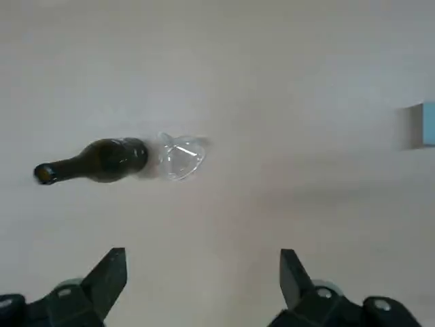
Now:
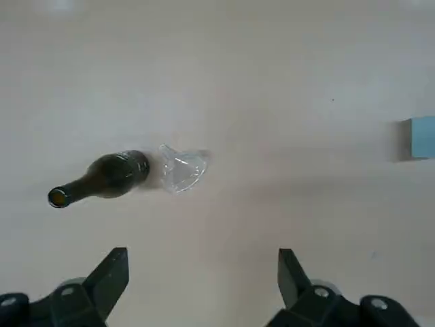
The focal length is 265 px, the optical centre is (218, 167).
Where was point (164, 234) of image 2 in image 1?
[163, 224]
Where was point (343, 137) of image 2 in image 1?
[348, 123]
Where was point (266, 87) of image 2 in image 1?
[267, 72]
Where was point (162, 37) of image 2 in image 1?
[160, 22]
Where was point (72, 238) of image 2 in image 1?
[71, 227]
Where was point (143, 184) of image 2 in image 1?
[140, 171]
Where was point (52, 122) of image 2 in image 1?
[52, 110]
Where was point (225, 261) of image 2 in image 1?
[225, 252]
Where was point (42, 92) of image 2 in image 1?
[42, 80]
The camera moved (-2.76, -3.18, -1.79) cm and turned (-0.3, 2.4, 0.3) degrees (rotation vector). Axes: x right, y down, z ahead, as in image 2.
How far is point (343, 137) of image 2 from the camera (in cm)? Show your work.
Match in image 1: (348, 123)
Lens distortion: small
With the camera's turn undone = (348, 123) rotated by (0.3, -2.4, -0.3) degrees = (334, 122)
Parallax in y = 122 - 137 = -15 px
Pixels from centre = 122 - 167 = -45 px
Depth = (focal length × move down - pixels from centre × move ahead) / parallax = (265 × (-3.18) - (-45) × (-1.79)) / (-15) = (-842.7 - 80.55) / (-15) = -923.25 / (-15) = 61.5 cm
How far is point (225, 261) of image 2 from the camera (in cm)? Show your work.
Match in image 1: (225, 252)
Lens distortion: small
With the camera's turn undone = (225, 252) rotated by (0.3, -2.4, -0.3) degrees = (214, 250)
Parallax in x = 214 - 225 = -11 px
Pixels from centre = 214 - 218 = -4 px
Depth = (focal length × move right - pixels from centre × move ahead) / parallax = (265 × (-2.76) - (-4) × (-1.79)) / (-11) = (-731.4 - 7.16) / (-11) = -738.56 / (-11) = 67.1 cm
